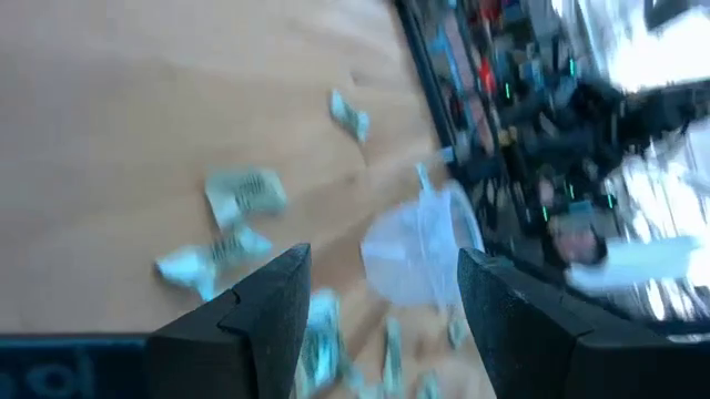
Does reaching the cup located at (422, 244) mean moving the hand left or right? right
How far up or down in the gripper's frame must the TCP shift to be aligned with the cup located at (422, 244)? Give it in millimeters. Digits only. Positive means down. 74
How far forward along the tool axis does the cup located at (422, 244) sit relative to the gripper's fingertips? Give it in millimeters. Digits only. 164
